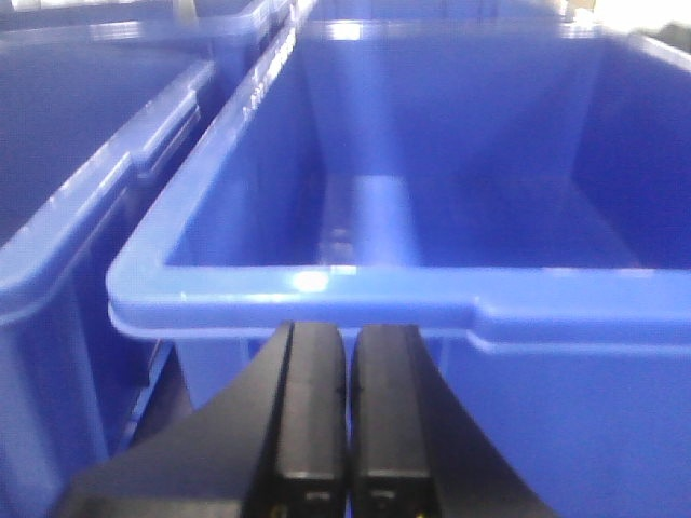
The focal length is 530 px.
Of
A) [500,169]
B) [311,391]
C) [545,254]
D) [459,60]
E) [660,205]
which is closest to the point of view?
[311,391]

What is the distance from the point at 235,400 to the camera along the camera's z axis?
0.282 feet

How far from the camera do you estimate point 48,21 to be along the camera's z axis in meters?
0.737

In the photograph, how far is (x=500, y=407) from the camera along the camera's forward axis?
17.5 centimetres

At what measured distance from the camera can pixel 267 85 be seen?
37.2cm

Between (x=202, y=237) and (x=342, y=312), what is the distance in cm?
8.6

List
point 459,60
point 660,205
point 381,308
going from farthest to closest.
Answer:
point 459,60, point 660,205, point 381,308

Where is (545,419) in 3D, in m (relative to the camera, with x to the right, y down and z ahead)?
(0.071, 0.062, 0.179)

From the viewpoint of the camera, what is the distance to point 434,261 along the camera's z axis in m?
0.477

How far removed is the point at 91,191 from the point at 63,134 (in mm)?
293

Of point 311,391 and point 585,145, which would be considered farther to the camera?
point 585,145

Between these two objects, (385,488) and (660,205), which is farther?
(660,205)

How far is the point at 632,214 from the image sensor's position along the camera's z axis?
479 millimetres

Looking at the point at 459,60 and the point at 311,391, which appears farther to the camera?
the point at 459,60

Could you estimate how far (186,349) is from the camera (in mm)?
176

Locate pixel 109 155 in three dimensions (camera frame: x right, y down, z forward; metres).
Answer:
(-0.109, -0.039, 0.262)

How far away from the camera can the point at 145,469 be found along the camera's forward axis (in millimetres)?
63

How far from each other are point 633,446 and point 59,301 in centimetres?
21.8

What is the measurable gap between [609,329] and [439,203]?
0.426 meters

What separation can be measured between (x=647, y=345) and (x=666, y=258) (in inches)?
12.96

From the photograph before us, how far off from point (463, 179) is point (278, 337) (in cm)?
53.5

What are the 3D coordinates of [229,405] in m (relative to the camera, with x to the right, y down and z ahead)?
(-0.017, 0.027, 0.085)

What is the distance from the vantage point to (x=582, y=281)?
16.0 centimetres
